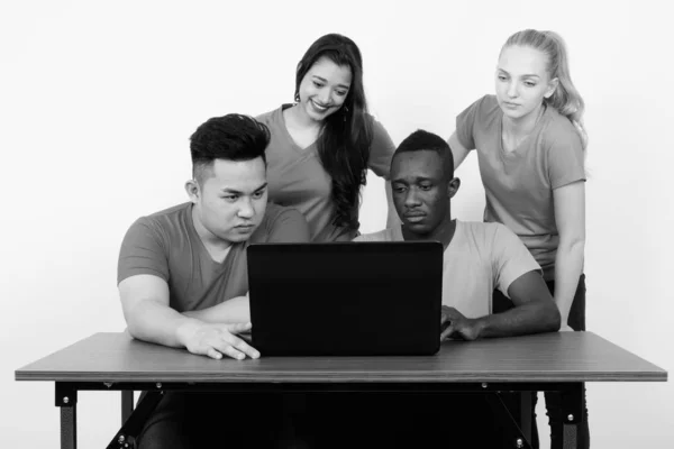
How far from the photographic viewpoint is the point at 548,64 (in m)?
2.92

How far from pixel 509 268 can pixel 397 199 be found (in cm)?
34

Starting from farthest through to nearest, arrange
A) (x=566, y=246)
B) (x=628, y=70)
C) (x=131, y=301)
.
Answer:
(x=628, y=70) → (x=566, y=246) → (x=131, y=301)

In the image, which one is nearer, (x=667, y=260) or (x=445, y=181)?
(x=445, y=181)

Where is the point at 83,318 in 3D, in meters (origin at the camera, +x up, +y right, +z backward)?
(-0.40, -1.09, -4.39)

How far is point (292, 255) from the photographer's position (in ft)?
6.64

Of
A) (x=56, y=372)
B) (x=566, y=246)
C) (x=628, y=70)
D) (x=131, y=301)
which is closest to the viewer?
(x=56, y=372)

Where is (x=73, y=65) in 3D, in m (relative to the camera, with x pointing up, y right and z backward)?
(0.67, -1.11, -4.32)

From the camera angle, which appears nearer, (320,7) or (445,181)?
(445,181)

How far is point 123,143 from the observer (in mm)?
4293

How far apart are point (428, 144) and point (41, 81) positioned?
2250 mm

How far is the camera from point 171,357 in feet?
7.11

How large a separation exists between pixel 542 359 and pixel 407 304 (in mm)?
308

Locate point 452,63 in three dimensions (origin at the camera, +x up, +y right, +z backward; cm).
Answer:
(65, 47, -416)

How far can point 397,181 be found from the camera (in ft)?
8.70

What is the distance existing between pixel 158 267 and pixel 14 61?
7.08 feet

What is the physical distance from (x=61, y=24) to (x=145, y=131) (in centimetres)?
60

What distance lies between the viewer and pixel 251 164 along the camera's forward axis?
2582 mm

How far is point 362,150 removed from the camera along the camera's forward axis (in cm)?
306

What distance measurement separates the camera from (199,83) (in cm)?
426

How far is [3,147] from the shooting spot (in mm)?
4359

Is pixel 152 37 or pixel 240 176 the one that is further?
pixel 152 37

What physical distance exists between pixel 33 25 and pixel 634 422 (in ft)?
9.91
